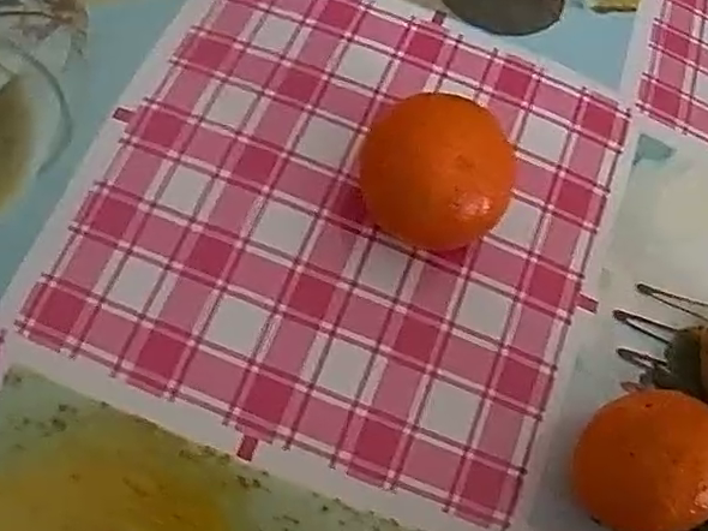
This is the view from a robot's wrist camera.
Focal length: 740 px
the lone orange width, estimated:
35 millimeters.
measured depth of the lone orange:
152 millimeters.
